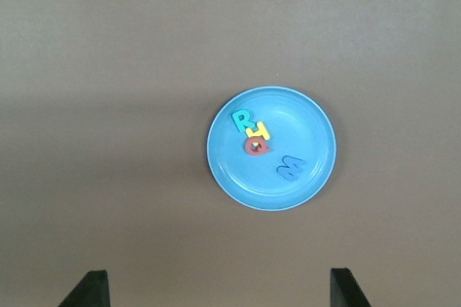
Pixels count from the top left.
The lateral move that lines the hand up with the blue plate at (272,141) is 5.8 cm to the right.
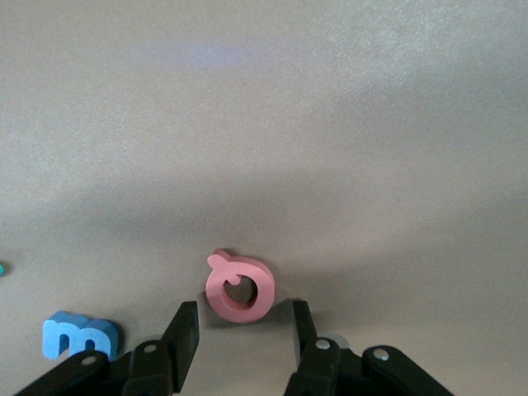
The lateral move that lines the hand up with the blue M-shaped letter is 9.0 cm to the left.
